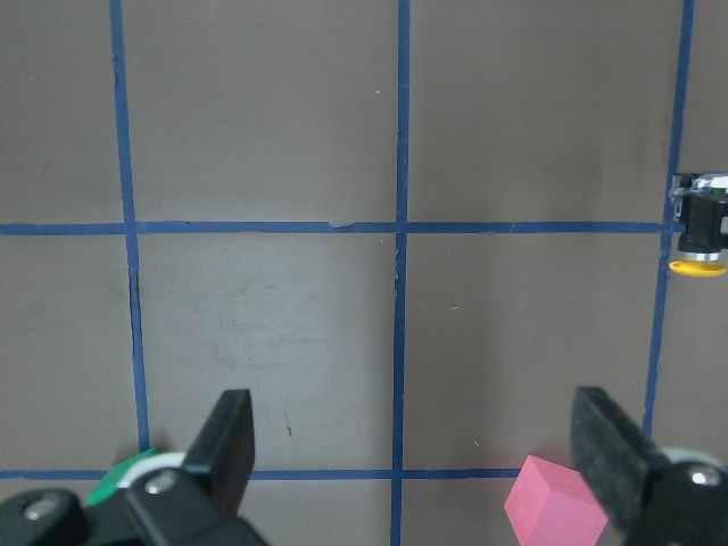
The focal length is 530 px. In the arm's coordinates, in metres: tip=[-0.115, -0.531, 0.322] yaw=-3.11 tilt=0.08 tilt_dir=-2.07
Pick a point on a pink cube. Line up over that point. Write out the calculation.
Pink cube: at (552, 509)
Going straight down, the gripper lands at: (380, 264)
Offset right in the image ≈ 0.140 m
Offset up in the image ≈ -0.203 m
Image right, in the arm's axes = (cos(yaw), sin(yaw)) = (cos(-3.11), sin(-3.11)) = (-1.000, -0.032)
Image up, in the arm's axes = (-sin(yaw), cos(yaw)) = (0.032, -1.000)
Move = offset right × image right + offset up × image up = 0.140 × (-1.000, -0.032) + (-0.203) × (0.032, -1.000) = (-0.146, 0.199) m
New position = tip + move = (-0.115, -0.531) + (-0.146, 0.199) = (-0.261, -0.332) m
Length of the move = √((-0.146)² + 0.199²) = 0.247 m
Lined up already (within 0.02 m)? 0.247 ≥ 0.02, so no
